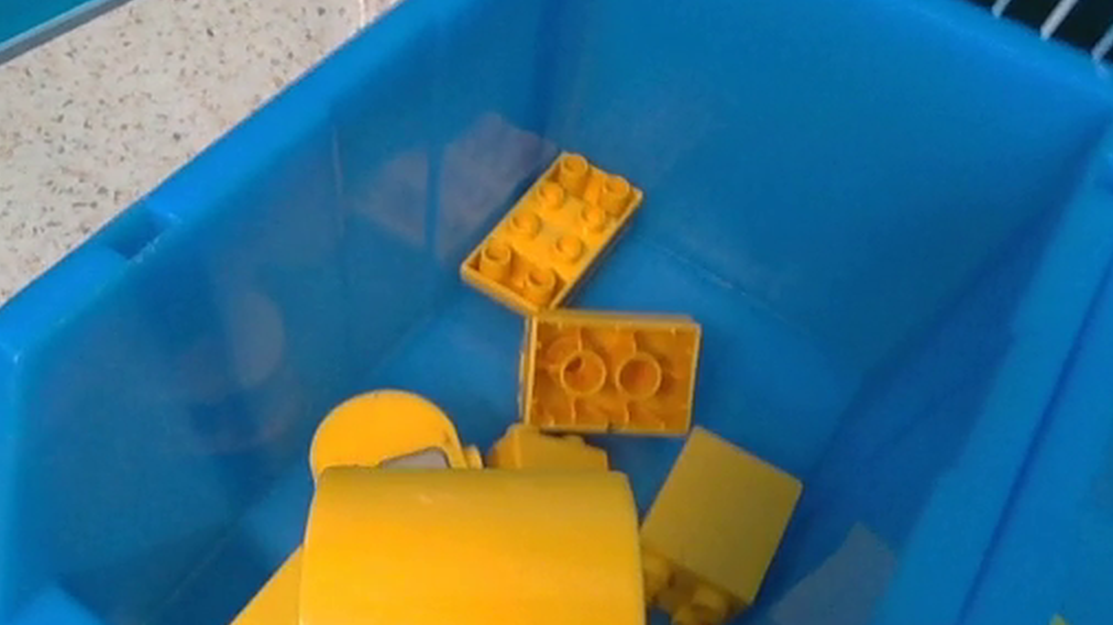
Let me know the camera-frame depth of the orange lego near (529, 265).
About 27.3 cm.
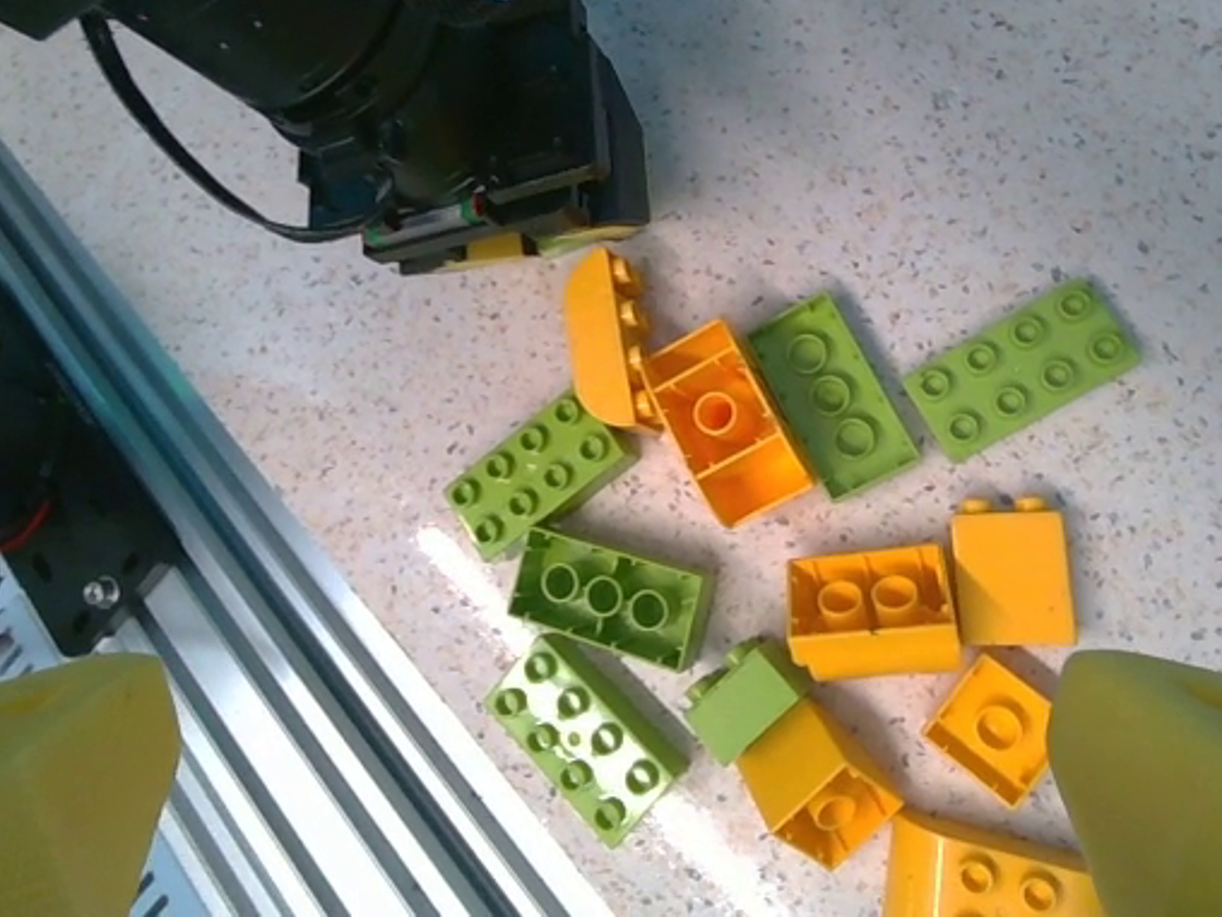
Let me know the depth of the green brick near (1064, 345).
About 28.9 cm.
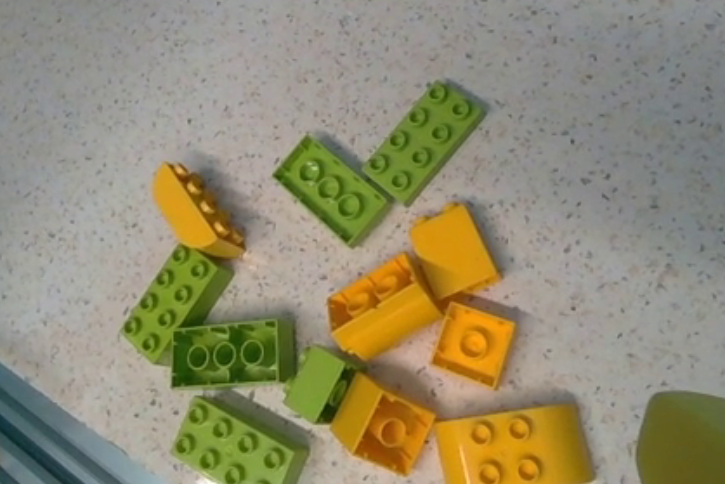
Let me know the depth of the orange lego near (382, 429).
About 30.4 cm.
